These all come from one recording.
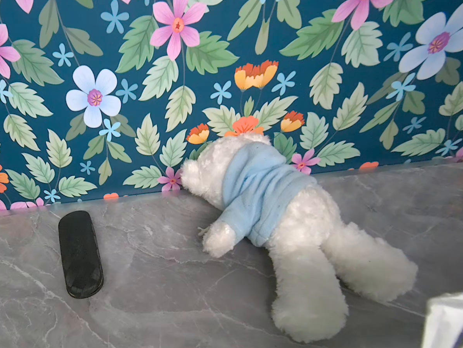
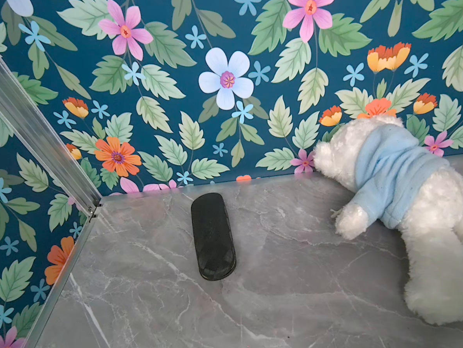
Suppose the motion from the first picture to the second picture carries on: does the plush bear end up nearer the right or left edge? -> Right.
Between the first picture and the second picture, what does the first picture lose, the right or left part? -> Left.
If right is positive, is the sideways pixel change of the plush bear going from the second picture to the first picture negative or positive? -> Negative.
